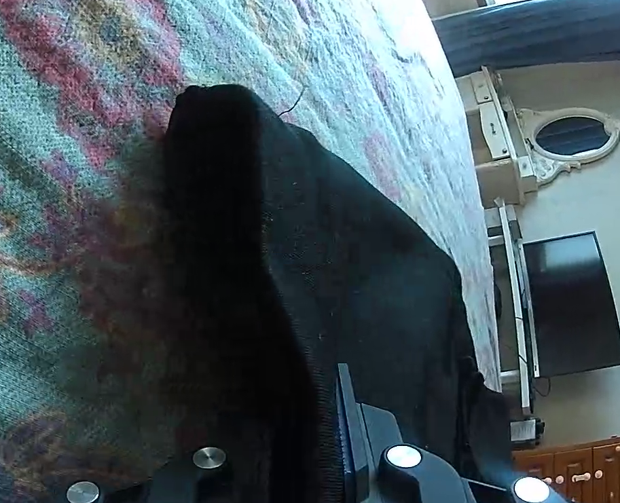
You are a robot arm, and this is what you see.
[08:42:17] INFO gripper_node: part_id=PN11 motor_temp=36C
Question: Work out how far the point at x=292, y=240 is from the camera's viewpoint.
Answer: Roughly 12cm

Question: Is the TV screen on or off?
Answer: It looks off

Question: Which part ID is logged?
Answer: PN11

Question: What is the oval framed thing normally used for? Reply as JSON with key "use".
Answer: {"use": "seeing your reflection"}

Question: How far into the scene is the spot at x=487, y=220, counting from the camera?
Answer: Roughly 242cm

Question: How far away from the viewer does the spot at x=582, y=258 sit?
Answer: Roughly 202cm

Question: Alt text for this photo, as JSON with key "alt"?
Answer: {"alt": "A gripper at a black garment lying on a colourful patterned bed cover, with furniture and a screen in the background"}

Question: Tell me the distance from the camera to the dark TV at x=570, y=301.
Answer: Roughly 193cm

